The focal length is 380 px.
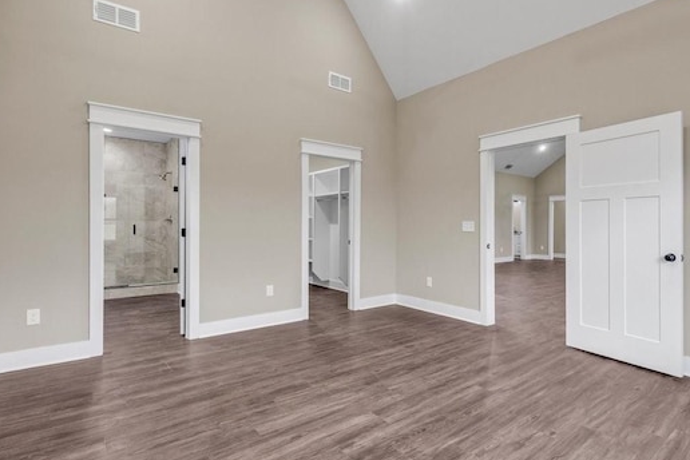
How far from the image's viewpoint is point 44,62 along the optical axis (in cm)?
330

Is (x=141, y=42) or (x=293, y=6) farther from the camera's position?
(x=293, y=6)

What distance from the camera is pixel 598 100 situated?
334cm

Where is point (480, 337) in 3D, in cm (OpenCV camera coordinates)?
(141, 111, 388)

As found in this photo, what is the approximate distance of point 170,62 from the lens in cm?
385

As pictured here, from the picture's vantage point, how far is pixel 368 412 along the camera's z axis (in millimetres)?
2352

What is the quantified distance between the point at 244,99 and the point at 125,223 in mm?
3820

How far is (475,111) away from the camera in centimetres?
449

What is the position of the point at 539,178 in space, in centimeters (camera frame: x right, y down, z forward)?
(675, -177, 1284)

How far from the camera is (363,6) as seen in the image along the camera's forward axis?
16.0 ft

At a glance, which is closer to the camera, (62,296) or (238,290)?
(62,296)

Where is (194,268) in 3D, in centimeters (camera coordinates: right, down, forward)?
(-149, 38, 397)

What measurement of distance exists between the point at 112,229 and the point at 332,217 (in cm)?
362

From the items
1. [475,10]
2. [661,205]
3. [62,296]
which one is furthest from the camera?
[475,10]

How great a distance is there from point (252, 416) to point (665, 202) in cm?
333

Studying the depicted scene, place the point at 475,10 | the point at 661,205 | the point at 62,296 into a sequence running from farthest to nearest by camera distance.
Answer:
the point at 475,10 > the point at 62,296 > the point at 661,205

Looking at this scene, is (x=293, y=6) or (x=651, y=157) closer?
(x=651, y=157)

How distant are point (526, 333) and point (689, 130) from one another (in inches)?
91.8

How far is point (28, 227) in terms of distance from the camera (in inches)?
127

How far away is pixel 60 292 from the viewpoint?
3.36 meters

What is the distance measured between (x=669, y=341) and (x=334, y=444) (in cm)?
266

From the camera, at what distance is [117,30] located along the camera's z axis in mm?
3577

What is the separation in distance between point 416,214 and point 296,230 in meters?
1.71
